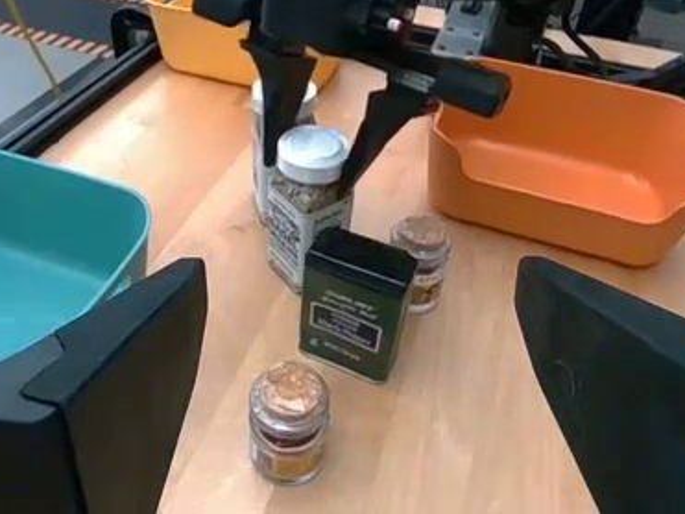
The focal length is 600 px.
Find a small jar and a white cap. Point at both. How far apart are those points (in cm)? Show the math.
Small jar: pixel (288, 391), depth ≈ 28.6 cm
White cap: pixel (314, 145), depth ≈ 36.3 cm
Offset across the image ≈ 12.4 cm
Depth offset = 36.3 - 28.6 = 7.7 cm
Straight-line distance = √(offset across the image² + depth offset²) = √(12.4² + 7.7²) = 14.6 cm
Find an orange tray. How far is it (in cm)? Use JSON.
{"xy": [588, 171], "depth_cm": 52.6}
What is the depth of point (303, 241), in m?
0.383
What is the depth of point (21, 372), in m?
0.064
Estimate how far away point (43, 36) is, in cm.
249.3
